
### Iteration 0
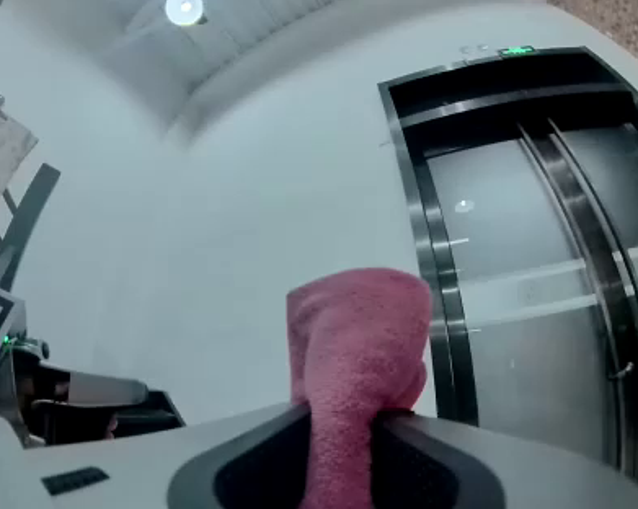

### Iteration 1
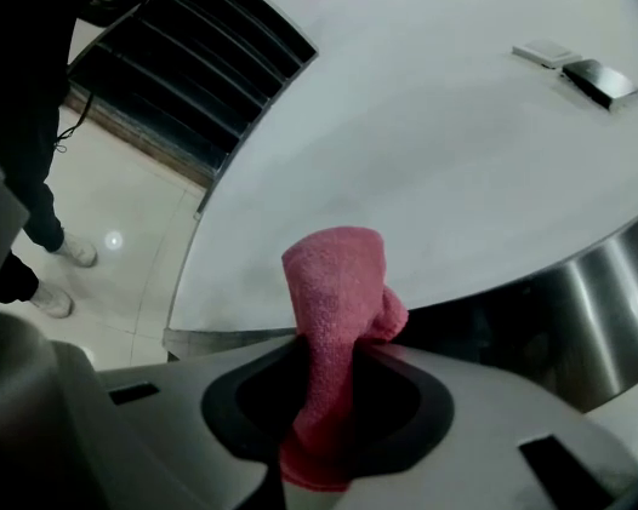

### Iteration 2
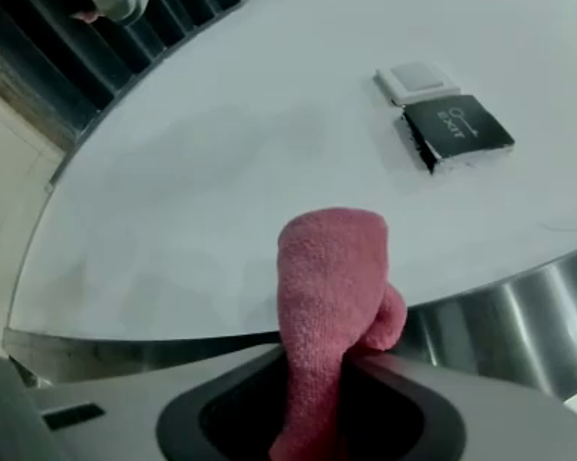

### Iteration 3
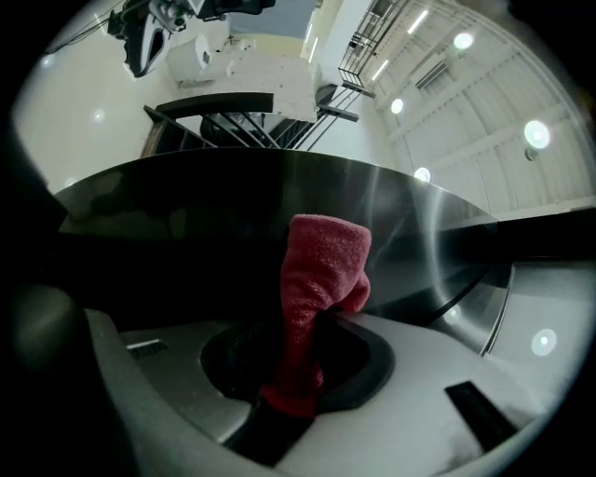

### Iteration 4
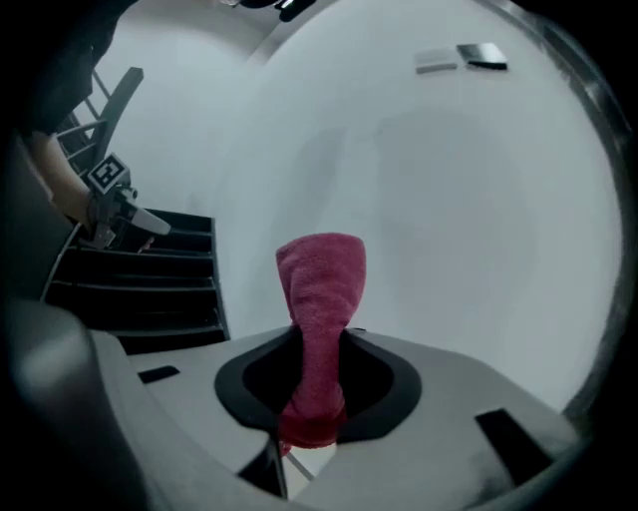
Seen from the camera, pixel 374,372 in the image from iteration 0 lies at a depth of 0.1 metres.
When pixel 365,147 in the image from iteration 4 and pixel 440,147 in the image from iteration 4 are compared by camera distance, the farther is pixel 365,147 in the image from iteration 4.
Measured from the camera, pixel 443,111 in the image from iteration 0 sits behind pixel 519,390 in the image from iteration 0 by 0.6 metres.
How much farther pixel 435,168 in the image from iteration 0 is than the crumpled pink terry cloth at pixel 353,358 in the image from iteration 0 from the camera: 1.4 metres.
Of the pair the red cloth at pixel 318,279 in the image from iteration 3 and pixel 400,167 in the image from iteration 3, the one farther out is pixel 400,167 in the image from iteration 3.
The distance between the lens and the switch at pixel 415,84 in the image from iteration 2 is 0.2 metres.
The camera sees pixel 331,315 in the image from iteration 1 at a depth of 0.1 metres.
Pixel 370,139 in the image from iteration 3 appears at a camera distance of 3.7 metres.
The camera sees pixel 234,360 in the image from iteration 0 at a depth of 1.4 metres.
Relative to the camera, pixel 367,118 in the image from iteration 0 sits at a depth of 1.8 metres.
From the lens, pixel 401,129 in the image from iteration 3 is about 3.5 metres away.
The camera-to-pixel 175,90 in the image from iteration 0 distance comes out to 3.6 metres.
